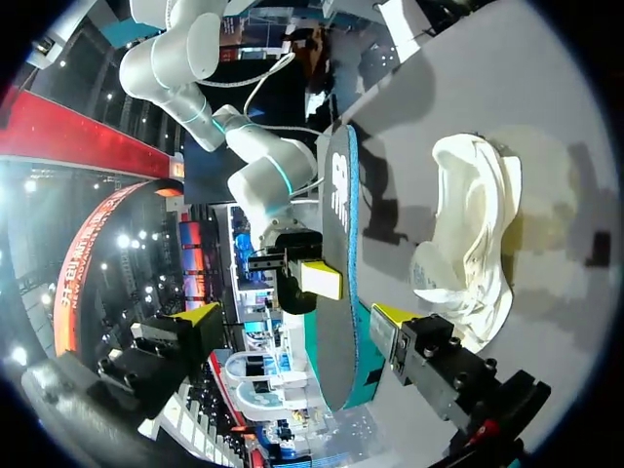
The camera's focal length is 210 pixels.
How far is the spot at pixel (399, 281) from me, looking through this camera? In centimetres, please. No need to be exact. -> about 41 centimetres
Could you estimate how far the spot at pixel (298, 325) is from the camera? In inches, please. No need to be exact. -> about 187 inches
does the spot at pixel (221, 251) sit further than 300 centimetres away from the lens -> yes
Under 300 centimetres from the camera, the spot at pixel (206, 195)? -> yes
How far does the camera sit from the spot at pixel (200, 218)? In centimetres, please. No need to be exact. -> about 654 centimetres
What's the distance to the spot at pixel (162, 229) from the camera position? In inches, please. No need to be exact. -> about 229 inches
